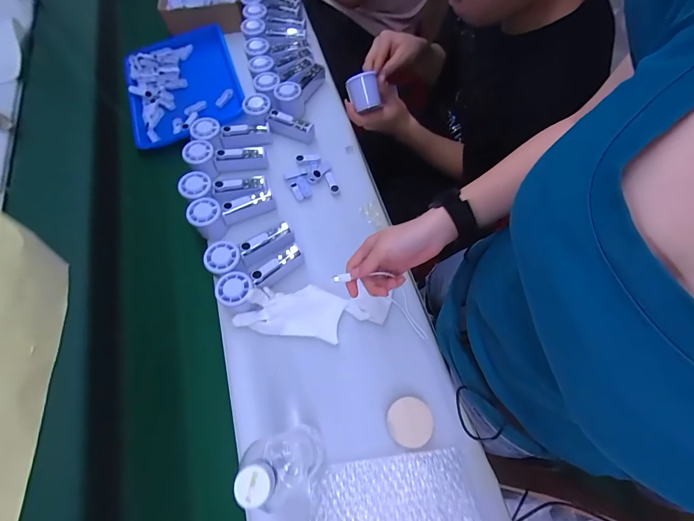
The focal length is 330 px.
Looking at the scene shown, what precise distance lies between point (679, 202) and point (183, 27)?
3.453 feet

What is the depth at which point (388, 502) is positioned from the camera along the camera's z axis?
1.389ft

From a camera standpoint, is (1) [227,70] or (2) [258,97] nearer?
(2) [258,97]

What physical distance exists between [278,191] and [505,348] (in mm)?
483

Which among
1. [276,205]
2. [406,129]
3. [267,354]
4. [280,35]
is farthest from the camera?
[280,35]

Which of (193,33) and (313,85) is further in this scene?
(193,33)

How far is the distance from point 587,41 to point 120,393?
1.101 metres

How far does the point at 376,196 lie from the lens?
651 millimetres

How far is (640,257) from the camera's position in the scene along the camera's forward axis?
0.160 metres

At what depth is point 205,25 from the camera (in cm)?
83.8

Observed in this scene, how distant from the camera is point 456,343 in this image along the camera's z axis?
0.404 meters

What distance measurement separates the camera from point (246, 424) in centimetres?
47.9

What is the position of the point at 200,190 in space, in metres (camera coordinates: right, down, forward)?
(-0.264, -0.127, 0.590)

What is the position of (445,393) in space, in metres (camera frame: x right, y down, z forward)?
(0.149, 0.201, 0.493)

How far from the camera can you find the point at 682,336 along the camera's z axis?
0.481 feet

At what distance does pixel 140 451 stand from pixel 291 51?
0.940 m

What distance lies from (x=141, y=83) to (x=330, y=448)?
903 millimetres

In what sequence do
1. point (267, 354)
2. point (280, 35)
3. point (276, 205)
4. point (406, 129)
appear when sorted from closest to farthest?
point (267, 354) → point (276, 205) → point (406, 129) → point (280, 35)

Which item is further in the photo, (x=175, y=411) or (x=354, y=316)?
(x=175, y=411)

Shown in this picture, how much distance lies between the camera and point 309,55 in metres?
0.761

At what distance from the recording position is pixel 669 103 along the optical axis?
0.162 m

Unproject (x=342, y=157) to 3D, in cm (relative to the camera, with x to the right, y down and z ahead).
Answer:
(-1.0, -21.1, 67.2)

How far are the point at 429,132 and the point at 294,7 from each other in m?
0.501
